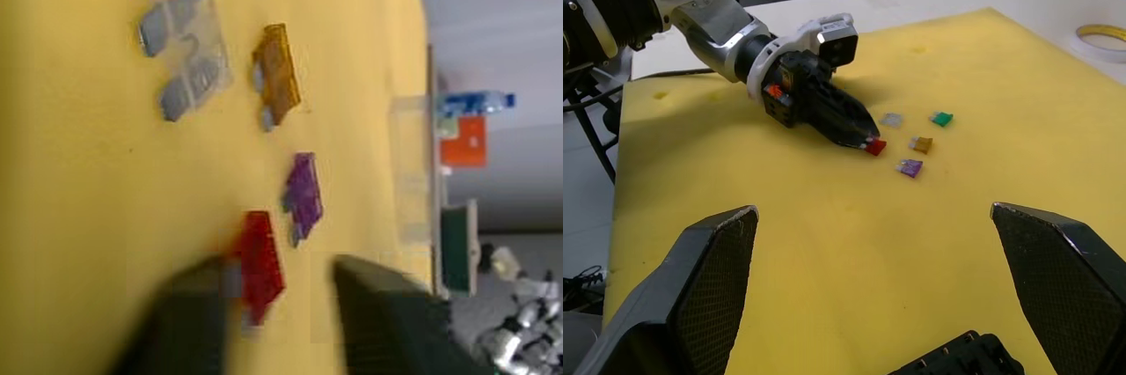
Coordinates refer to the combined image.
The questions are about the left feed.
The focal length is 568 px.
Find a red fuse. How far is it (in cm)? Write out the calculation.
Location: (259, 263)
Endpoints: (251, 211), (266, 312)
Size in pixels = sqrt((266 - 251)**2 + (312 - 211)**2) = 102 px
Real size ~ 1.9 cm
Depth = focal length * real size / size in pixels = 568 * 1.9 / 102 = 10.6 cm
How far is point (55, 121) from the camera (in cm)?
6.2
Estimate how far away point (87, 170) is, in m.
0.067
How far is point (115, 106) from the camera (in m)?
0.073
